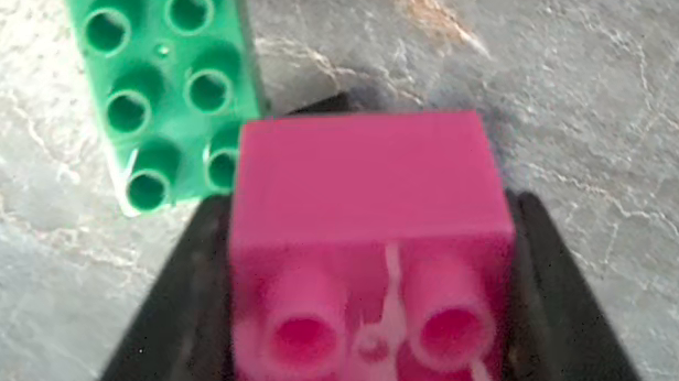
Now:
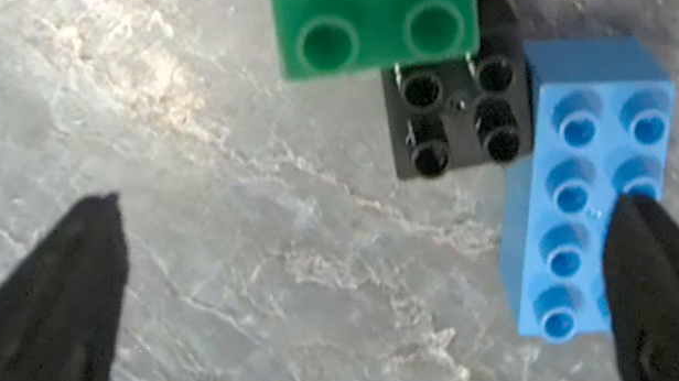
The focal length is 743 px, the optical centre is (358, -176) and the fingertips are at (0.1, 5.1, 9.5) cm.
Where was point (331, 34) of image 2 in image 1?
[148, 182]
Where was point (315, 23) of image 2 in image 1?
[134, 175]
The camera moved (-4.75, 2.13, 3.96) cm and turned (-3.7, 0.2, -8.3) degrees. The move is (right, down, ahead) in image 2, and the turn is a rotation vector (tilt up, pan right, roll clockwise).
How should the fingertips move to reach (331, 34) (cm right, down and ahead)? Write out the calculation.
In image 1: (148, 182)
Lens distortion: small
With the camera's turn undone = (148, 182) rotated by (3.7, -0.2, 8.3) degrees = (106, 92)
Shift in x = 106 - 331 = -225 px
Pixels from centre = 106 - 358 = -252 px
Depth = (focal length × move right - pixels from centre × move ahead) / shift = (743 × (-4.75) - (-252) × 3.96) / (-225) = (-3529.25 - (-997.92)) / (-225) = -2531.33 / (-225) = 11.3 cm
Right of the camera ≈ -0.4 cm
Down from the camera ≈ 3.0 cm
From the fingertips = (right, down, depth) - fingertips = (-0.4, 3.0, 11.3) - (0.1, 5.1, 9.5) = (-0.5, -2.1, 1.8) cm
Would closing now pinch that exact spot? no
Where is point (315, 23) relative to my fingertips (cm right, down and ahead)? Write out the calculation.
In image 1: (134, 175)
Lens distortion: small
With the camera's turn undone = (134, 175) rotated by (3.7, -0.2, 8.3) degrees = (93, 84)
Shift in x = 93 - 315 = -222 px
Pixels from centre = 93 - 358 = -265 px
Depth = (focal length × move right - pixels from centre × move ahead) / shift = (743 × (-4.75) - (-265) × 3.96) / (-222) = (-3529.25 - (-1049.4)) / (-222) = -2479.85 / (-222) = 11.2 cm
Right of the camera ≈ -0.6 cm
Down from the camera ≈ 2.8 cm
From the fingertips = (right, down, depth) - fingertips = (-0.6, 2.8, 11.2) - (0.1, 5.1, 9.5) = (-0.7, -2.3, 1.7) cm
Would closing now pinch that exact spot? no
